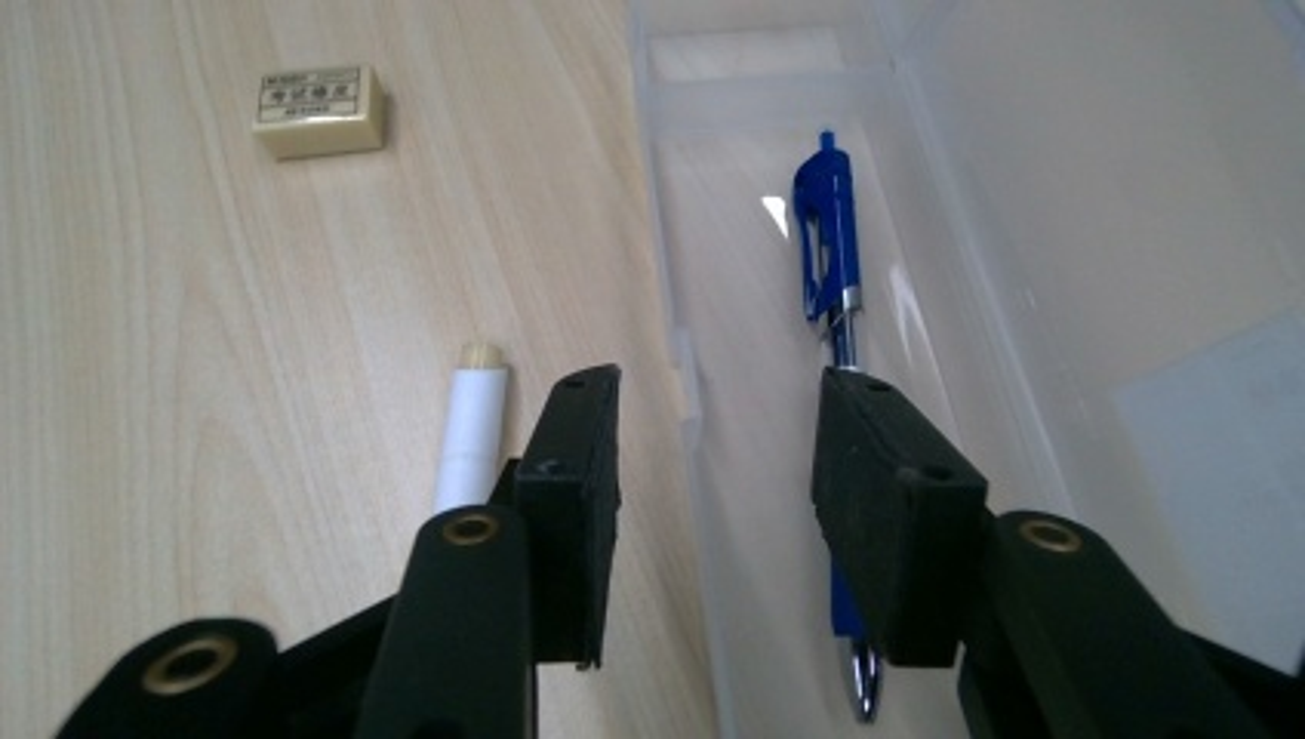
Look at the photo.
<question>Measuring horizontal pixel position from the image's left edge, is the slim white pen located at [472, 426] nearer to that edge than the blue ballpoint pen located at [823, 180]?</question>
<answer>yes</answer>
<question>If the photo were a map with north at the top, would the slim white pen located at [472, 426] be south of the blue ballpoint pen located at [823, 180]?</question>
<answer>yes</answer>
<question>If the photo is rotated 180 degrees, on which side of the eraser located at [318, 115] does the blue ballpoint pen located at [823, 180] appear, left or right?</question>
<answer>left</answer>
